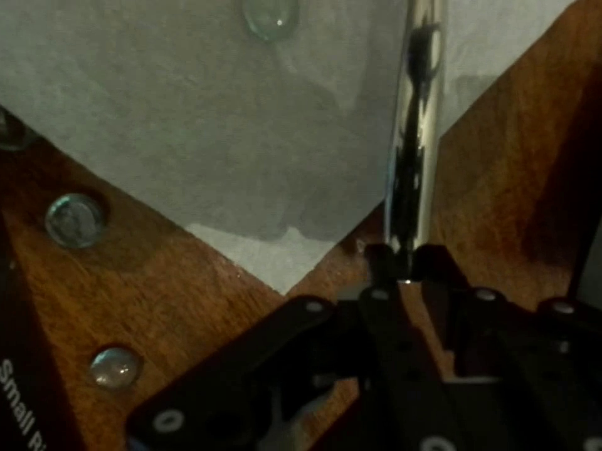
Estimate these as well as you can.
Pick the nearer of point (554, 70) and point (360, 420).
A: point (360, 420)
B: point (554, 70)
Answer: A
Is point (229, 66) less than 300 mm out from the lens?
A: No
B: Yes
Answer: B
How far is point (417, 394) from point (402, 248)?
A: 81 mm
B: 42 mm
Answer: A
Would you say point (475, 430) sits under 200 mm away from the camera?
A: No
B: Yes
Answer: B
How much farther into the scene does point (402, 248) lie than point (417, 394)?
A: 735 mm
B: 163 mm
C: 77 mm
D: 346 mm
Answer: C
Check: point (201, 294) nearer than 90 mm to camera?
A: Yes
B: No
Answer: B
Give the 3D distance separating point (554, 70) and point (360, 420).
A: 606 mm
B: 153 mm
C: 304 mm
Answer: B
